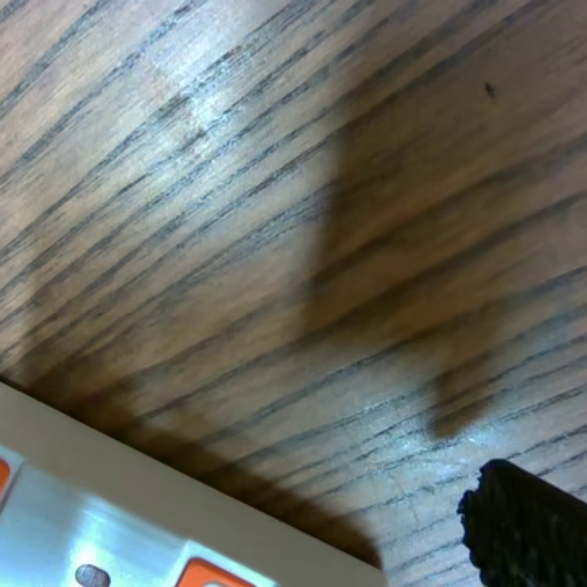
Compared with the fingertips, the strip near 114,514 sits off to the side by 20 mm to the left.
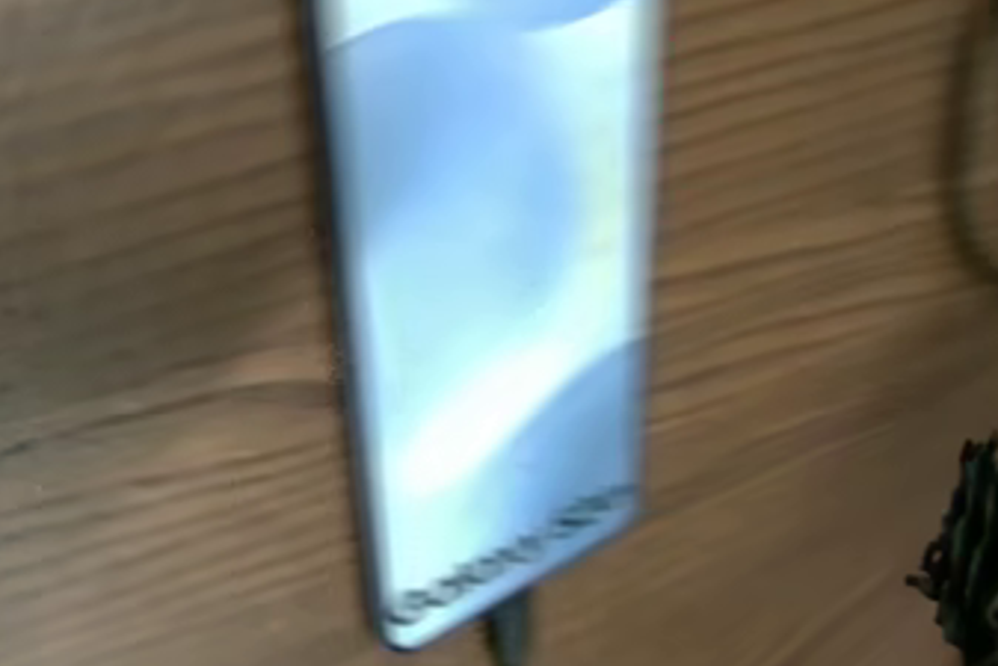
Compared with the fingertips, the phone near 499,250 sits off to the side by 16 mm to the right.
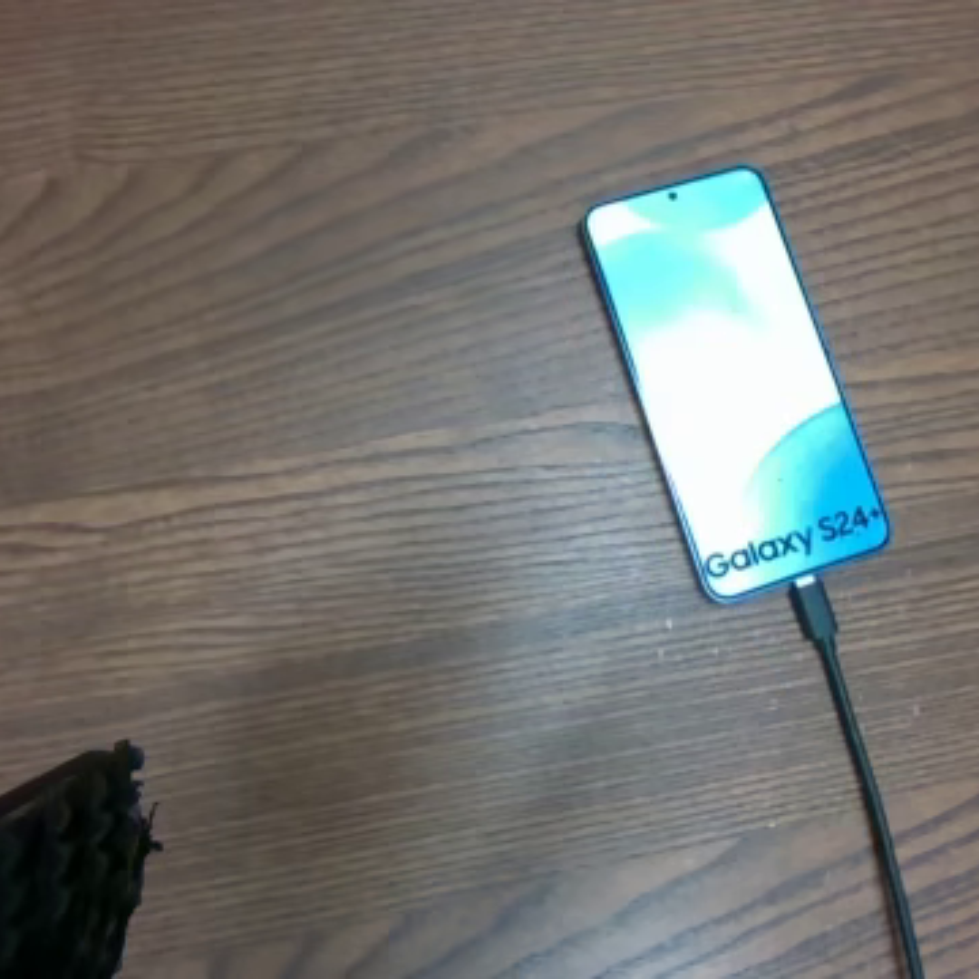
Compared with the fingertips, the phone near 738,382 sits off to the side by 65 mm to the right.
